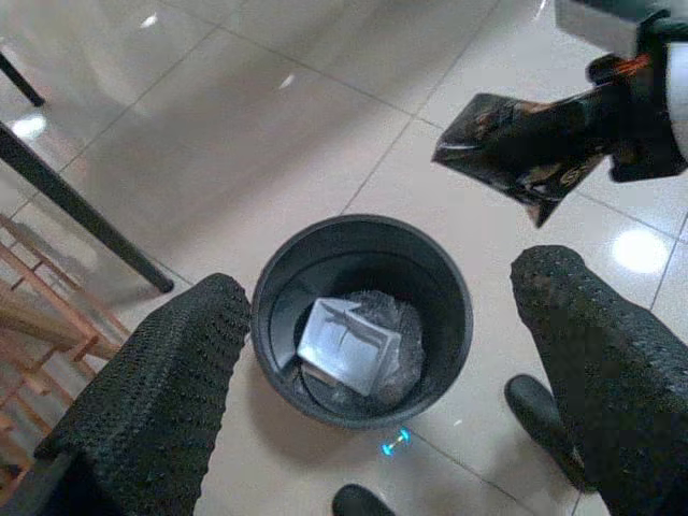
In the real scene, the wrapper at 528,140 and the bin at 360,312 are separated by 0.471 m, point to point.
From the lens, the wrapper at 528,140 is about 0.216 m away.
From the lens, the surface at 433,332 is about 0.585 m away.
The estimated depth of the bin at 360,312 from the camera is 0.660 m.
